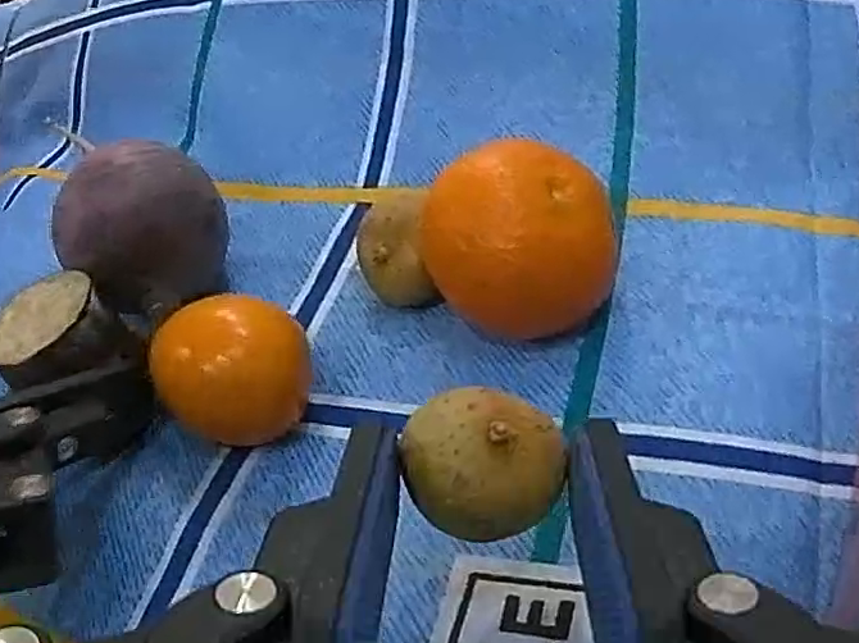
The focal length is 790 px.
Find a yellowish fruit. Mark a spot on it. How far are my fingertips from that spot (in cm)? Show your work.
Where the fingertips would meet: pixel (484, 457), depth ≈ 12.9 cm
Yellowish fruit: pixel (485, 461), depth ≈ 11.5 cm
Ahead = object depth − fingertip depth = 11.5 − 12.9 = -1.4 cm
Right of the fingertips ≈ 0.0 cm
Down from the fingertips ≈ -0.3 cm
Distance = √(ahead² + right² + down²) = √((-1.4)² + 0.0² + (-0.3)²) = 1.4 cm
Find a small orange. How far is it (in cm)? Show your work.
Pixel: (228, 368)
Edge pixels: (230, 293), (230, 447)
Apparent size = 447 − 293 = 154 px
Physical size ≈ 3.6 cm
Depth = focal length × physical size / apparent size = 790 × 3.6 / 154 = 18.5 cm
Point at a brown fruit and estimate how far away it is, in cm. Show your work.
Pixel: (395, 247)
Edge pixels: (386, 187), (402, 309)
Apparent size = √((402 − 386)² + (309 − 187)²) = 123 px
Physical size ≈ 3.4 cm
Depth = focal length × physical size / apparent size = 790 × 3.4 / 123 = 21.8 cm
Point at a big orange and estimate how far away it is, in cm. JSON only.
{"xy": [521, 237], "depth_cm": 17.4}
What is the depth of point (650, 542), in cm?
8.8
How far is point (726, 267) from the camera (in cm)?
20.1
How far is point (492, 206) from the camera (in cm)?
17.7
